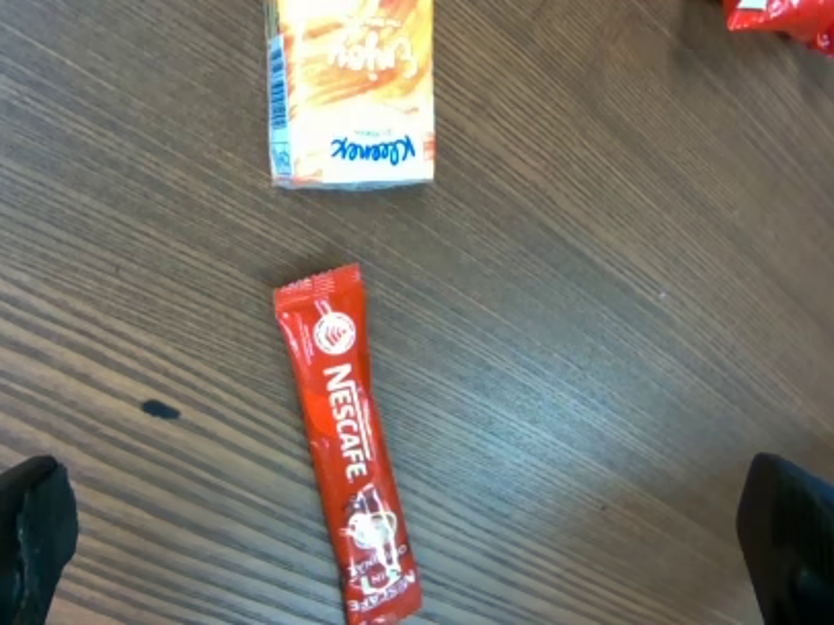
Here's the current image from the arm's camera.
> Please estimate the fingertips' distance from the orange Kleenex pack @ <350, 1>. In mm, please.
165 millimeters
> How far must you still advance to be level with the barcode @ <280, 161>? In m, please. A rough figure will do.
0.14 meters
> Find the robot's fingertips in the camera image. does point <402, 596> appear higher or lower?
lower
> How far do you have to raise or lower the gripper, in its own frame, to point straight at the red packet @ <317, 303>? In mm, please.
48 millimeters down
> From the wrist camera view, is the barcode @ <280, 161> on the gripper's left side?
yep
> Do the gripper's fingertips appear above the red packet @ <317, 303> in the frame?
nope
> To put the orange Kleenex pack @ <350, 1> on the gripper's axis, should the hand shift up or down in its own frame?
up
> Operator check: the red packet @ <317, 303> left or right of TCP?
left
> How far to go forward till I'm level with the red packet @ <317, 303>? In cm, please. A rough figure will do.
14 centimeters
